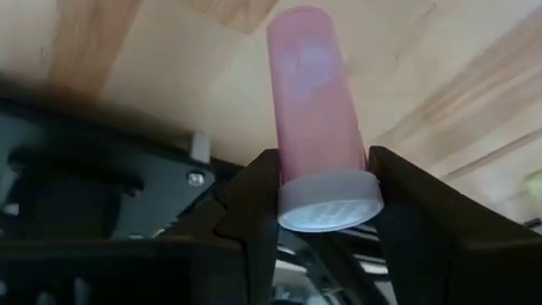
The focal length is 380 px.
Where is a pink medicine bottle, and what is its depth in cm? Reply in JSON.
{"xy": [313, 103], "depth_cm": 9.8}
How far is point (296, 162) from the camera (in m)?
0.092
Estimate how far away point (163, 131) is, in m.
0.209
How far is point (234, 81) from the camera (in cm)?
18.0
